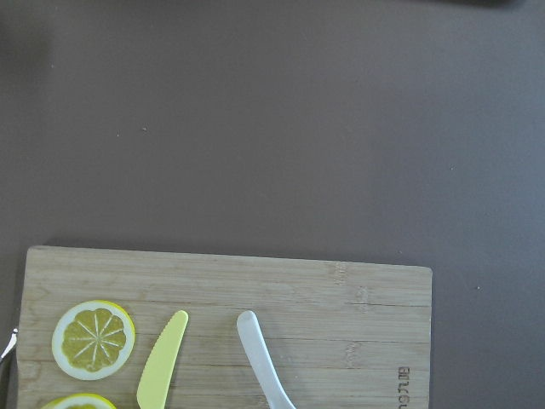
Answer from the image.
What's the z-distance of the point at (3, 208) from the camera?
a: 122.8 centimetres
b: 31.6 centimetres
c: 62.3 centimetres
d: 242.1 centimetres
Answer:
b
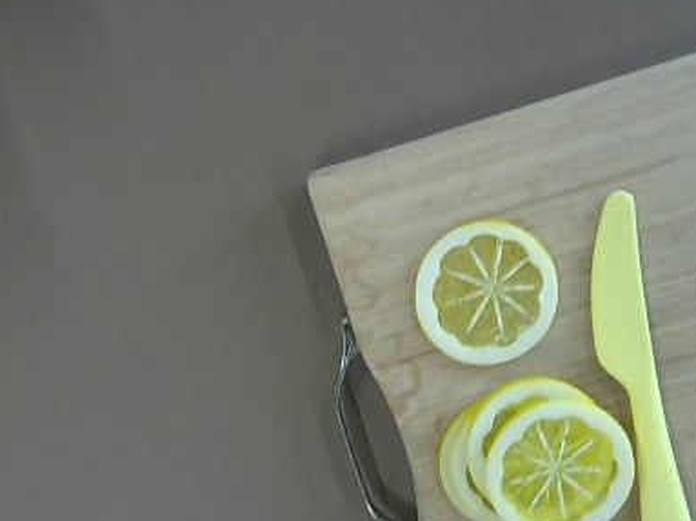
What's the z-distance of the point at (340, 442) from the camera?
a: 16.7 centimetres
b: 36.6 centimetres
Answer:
b
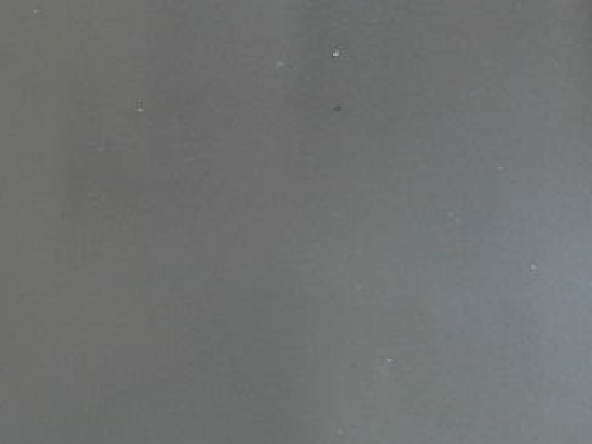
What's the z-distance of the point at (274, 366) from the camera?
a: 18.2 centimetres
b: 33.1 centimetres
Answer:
b
